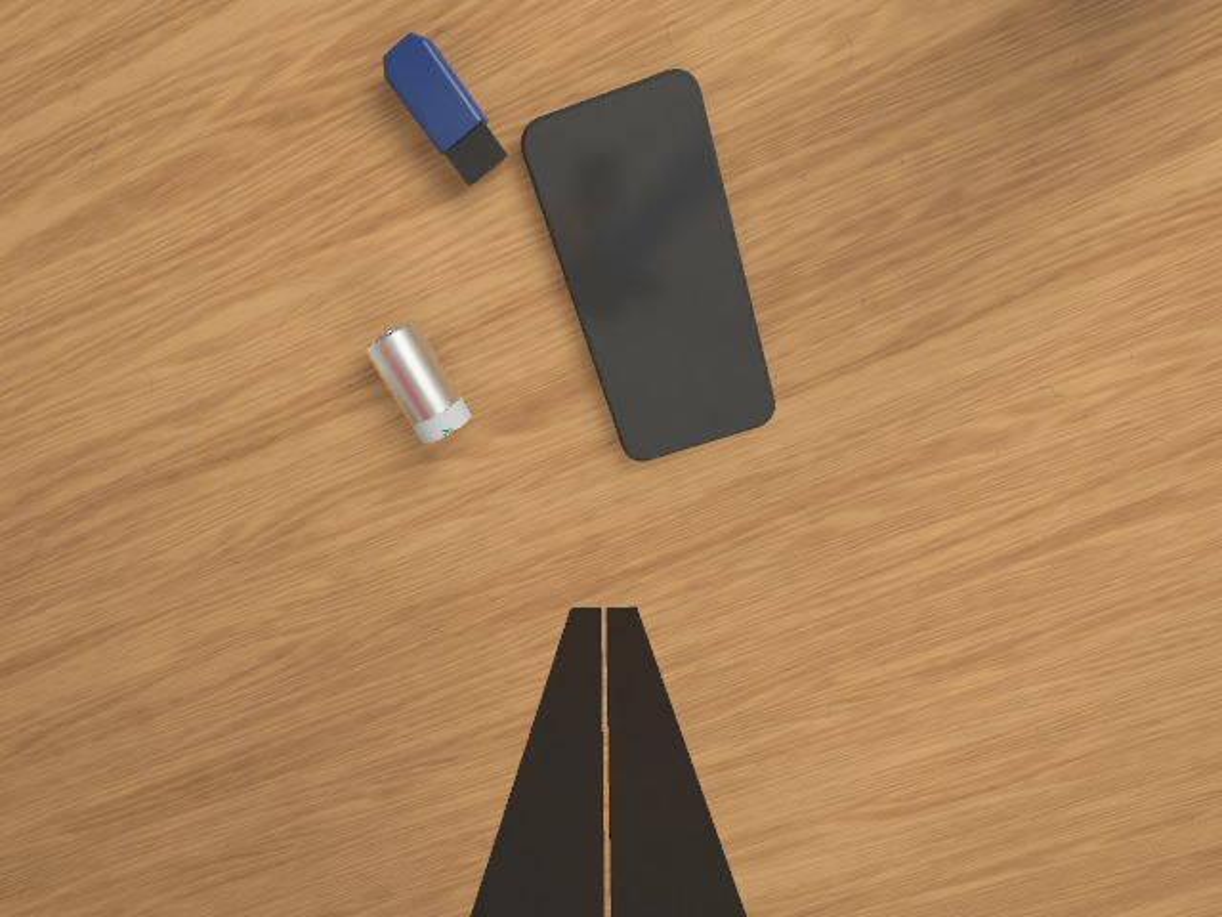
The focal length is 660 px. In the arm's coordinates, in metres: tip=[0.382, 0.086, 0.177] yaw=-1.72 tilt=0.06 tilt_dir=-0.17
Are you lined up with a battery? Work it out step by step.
Battery: at (419, 381)
Spot straight below the gripper: (600, 367)
Gap right in the image ≈ -0.079 m
Gap up in the image ≈ 0.000 m
Image right, in the arm's axes = (cos(yaw), sin(yaw)) = (cos(-1.72), sin(-1.72)) = (-0.149, -0.989)
Image up, in the arm's axes = (-sin(yaw), cos(yaw)) = (0.989, -0.149)
Move = gap right × image right + gap up × image up = -0.079 × (-0.149, -0.989) + 0.000 × (0.989, -0.149) = (0.012, 0.078) m
Target = tip + move = (0.382, 0.086) + (0.012, 0.078) = (0.394, 0.164) m
Distance to move = √(0.012² + 0.078²) = 0.079 m
Lined up (within 0.02 m)? 0.079 ≥ 0.02, so no
